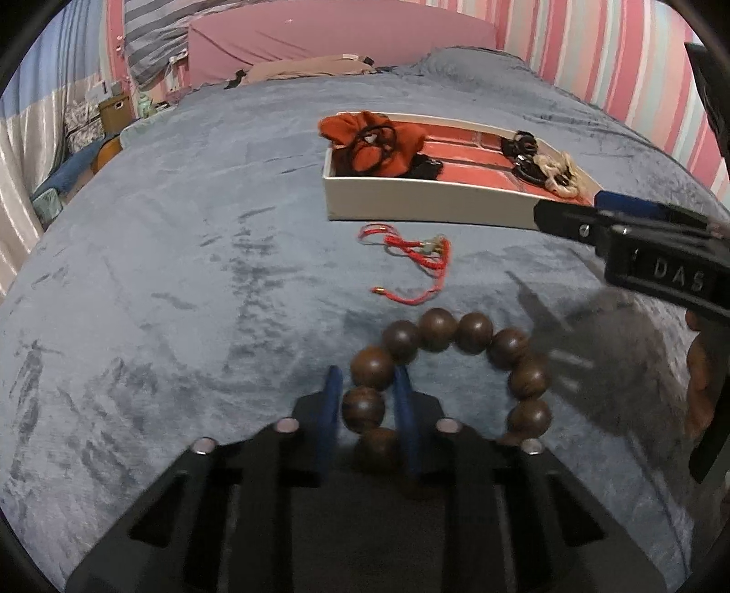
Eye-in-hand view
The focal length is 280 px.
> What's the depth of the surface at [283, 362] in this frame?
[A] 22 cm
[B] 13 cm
[B] 13 cm
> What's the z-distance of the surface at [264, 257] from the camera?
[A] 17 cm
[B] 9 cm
[A] 17 cm
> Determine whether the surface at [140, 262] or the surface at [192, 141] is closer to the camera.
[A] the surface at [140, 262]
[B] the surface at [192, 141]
[A] the surface at [140, 262]
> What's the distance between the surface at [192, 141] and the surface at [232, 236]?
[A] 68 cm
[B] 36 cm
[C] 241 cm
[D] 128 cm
[B] 36 cm
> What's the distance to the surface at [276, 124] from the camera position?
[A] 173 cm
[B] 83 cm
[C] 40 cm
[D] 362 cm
[C] 40 cm
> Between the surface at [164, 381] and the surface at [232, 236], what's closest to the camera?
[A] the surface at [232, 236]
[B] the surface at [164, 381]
[B] the surface at [164, 381]
